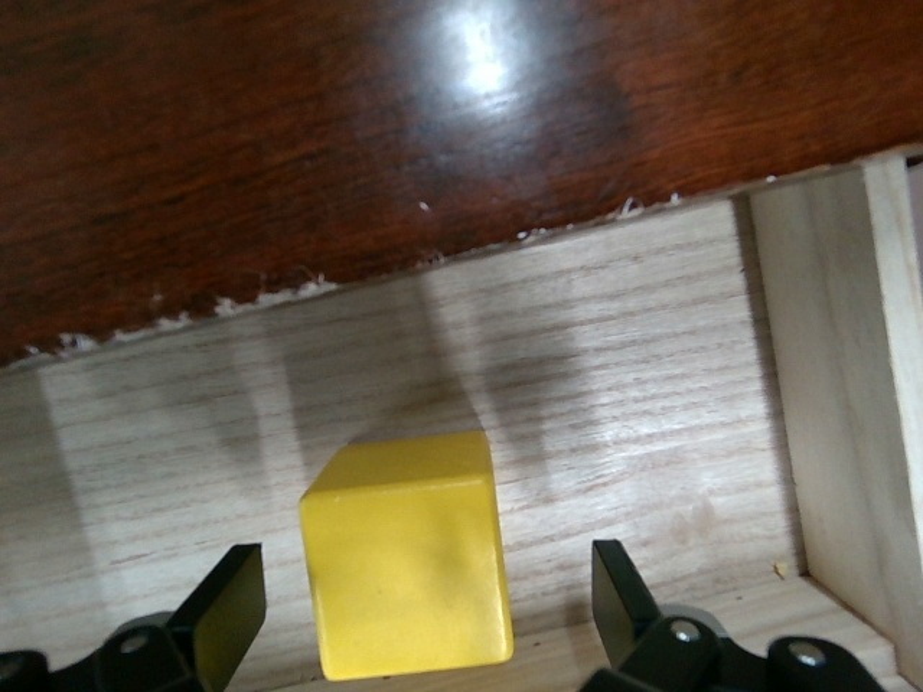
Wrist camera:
1. How much do the fingers need to go left or right to get in line with the block at <407, 554>? Measure in mm. No need to be exact.
4 millimetres left
